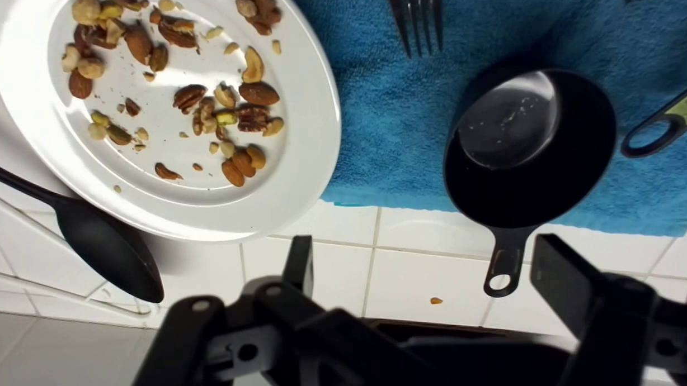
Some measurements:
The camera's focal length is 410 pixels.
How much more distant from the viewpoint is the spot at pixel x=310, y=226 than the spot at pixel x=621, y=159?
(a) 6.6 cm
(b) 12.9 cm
(a) 6.6 cm
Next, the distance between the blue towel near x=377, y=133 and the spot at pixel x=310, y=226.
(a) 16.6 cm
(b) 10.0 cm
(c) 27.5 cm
(b) 10.0 cm
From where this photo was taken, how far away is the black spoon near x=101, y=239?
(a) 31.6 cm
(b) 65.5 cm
(a) 31.6 cm
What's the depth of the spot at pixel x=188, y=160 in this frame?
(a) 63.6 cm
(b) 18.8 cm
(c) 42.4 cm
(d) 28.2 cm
(d) 28.2 cm
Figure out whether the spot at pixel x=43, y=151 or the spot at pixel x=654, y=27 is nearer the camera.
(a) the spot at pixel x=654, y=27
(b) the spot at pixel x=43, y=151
(a) the spot at pixel x=654, y=27
